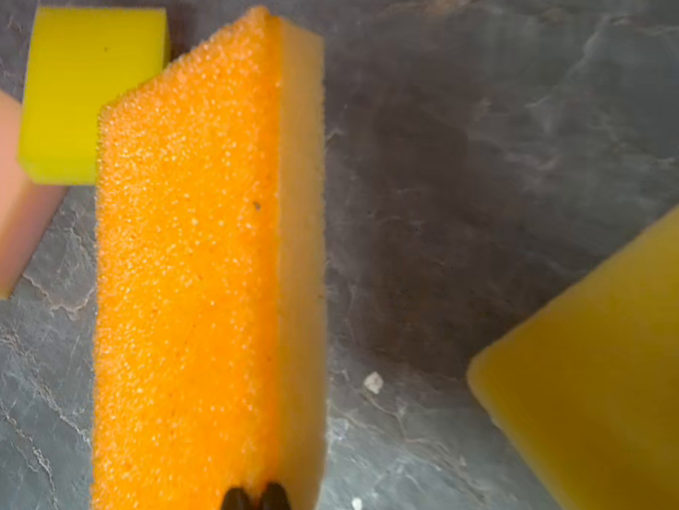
Depth reading at the spot at (390, 70) in cm? Answer in JSON.
=> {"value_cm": 23.8}
Depth reading at the spot at (437, 396) in cm? Answer in JSON.
=> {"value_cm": 20.4}
Depth reading at the spot at (367, 446) in cm? Answer in JSON.
=> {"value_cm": 20.6}
